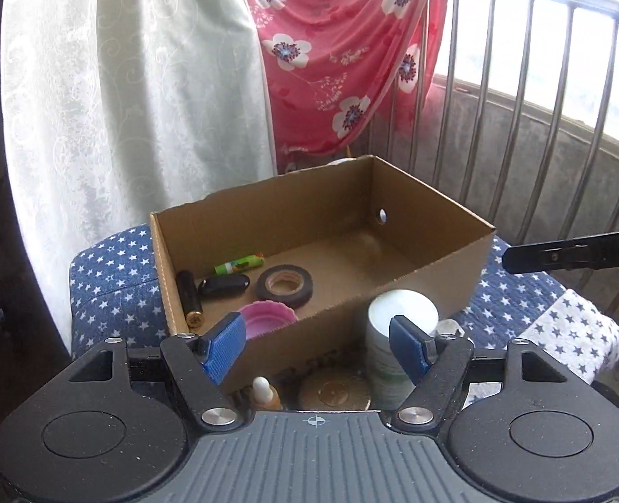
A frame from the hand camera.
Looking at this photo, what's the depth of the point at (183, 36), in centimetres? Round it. The point at (183, 36) sits about 78cm away.
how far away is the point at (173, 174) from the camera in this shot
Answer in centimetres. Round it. Approximately 92cm.
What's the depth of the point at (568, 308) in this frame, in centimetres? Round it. The depth is 32cm.
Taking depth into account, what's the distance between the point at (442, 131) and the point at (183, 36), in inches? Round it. I'd say 38in.
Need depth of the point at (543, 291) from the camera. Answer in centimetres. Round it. 35cm, roughly.
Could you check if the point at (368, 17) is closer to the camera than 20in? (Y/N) N
